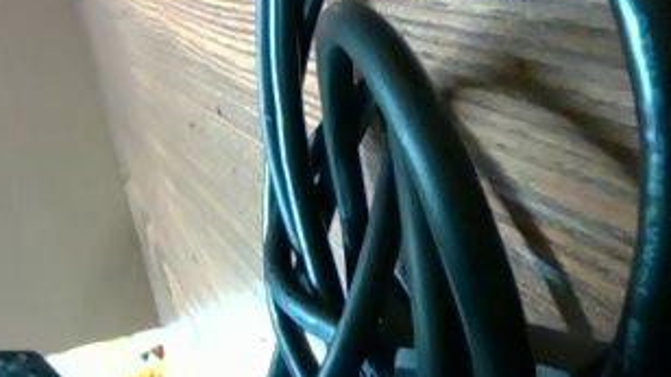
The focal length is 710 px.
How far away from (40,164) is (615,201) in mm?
772

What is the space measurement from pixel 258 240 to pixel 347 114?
152mm

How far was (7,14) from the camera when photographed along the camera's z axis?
0.726 metres

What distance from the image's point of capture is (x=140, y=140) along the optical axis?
0.525 metres

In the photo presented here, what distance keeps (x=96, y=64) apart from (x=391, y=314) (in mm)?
639

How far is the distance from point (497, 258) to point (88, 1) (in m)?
0.599

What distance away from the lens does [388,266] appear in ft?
0.364

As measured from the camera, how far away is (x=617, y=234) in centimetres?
8.4

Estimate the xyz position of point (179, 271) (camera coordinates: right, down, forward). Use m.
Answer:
(-0.114, 0.062, 0.534)

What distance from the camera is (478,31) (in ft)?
0.332

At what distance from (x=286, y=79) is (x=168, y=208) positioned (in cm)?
35.8

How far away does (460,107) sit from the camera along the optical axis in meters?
0.111

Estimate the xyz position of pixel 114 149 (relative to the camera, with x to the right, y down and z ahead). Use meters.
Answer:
(-0.235, -0.041, 0.789)

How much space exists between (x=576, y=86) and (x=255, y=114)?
14.8 cm

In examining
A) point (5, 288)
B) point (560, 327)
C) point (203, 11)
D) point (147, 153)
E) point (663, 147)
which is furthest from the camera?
point (5, 288)

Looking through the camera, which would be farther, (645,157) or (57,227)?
(57,227)

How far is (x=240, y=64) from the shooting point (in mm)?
223

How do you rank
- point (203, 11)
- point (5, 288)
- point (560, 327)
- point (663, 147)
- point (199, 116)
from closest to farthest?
point (663, 147), point (560, 327), point (203, 11), point (199, 116), point (5, 288)

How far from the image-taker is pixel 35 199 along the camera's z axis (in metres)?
0.784

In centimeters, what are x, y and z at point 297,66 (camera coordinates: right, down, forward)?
(-0.7, -2.4, 14.5)

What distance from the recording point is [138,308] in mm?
874

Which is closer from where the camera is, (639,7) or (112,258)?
(639,7)
